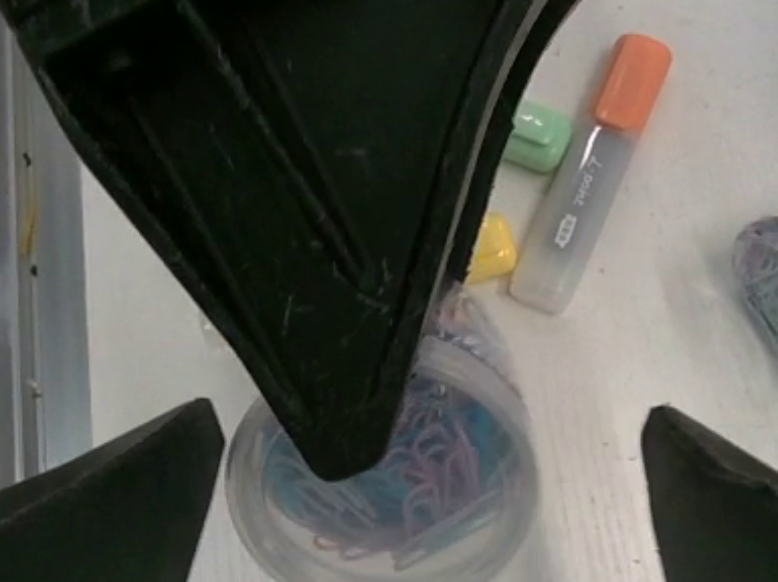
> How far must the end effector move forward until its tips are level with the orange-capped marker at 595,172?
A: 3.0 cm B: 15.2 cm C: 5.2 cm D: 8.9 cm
B
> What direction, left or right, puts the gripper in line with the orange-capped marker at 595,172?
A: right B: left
A
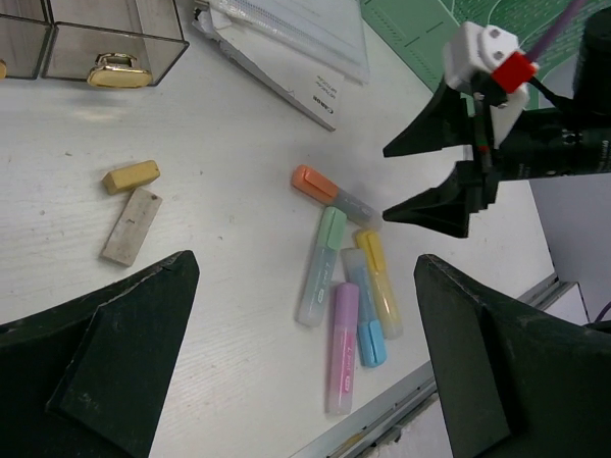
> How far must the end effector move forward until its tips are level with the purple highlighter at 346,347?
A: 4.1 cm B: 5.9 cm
B
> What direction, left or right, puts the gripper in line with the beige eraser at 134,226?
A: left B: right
A
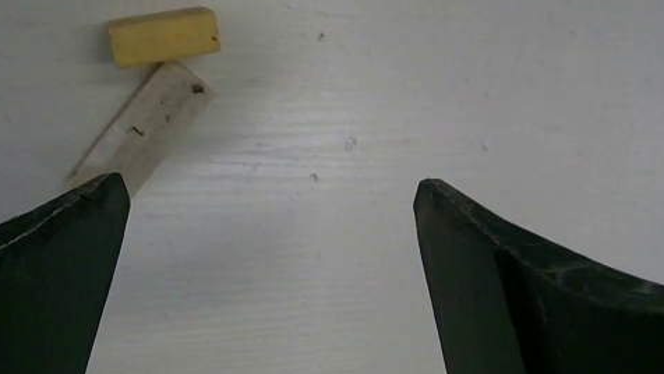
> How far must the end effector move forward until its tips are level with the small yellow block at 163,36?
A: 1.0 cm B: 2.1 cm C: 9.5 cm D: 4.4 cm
D
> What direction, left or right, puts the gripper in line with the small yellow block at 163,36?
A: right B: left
B
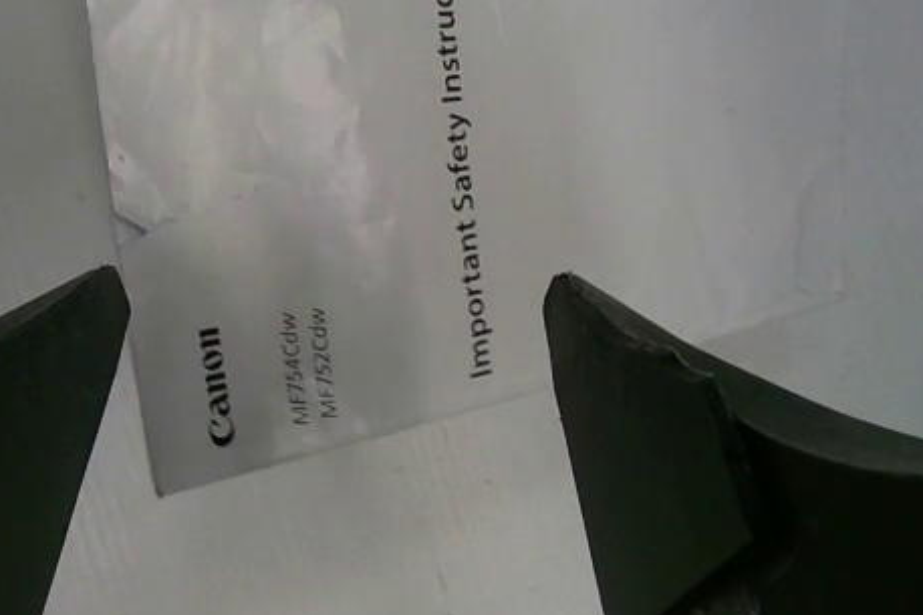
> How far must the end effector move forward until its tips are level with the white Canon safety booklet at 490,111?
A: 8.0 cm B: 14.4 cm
A
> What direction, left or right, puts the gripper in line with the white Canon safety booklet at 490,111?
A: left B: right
B
